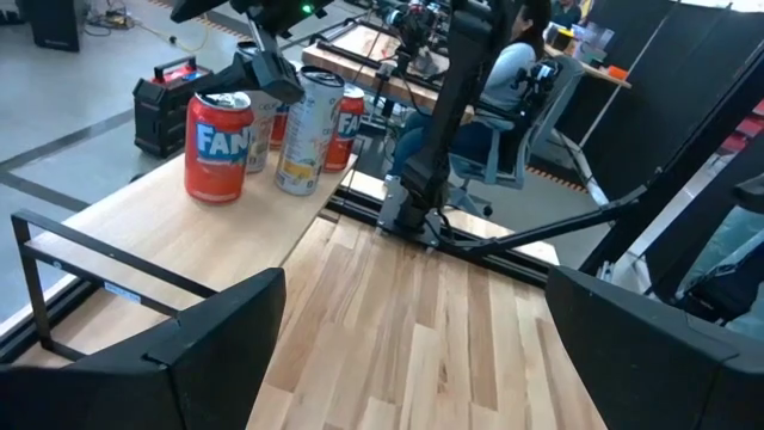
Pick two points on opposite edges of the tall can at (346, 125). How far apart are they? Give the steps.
Real span ≈ 12.5 cm
Opposite edges: (335, 171), (357, 88)
Span in pixels = √((357 − 335)² + (171 − 88)²) = 86 px
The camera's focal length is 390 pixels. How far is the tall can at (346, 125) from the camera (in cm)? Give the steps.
Distance from the camera = focal length × real span ÷ span in pixels = 390 × 12.5 ÷ 86 = 56.7 cm
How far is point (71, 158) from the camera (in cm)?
188.1
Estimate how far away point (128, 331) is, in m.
0.45
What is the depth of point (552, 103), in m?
1.75
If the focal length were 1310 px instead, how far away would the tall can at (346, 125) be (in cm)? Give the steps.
Distance from the camera = focal length × real span ÷ span in pixels = 1310 × 12.5 ÷ 86 = 190.4 cm
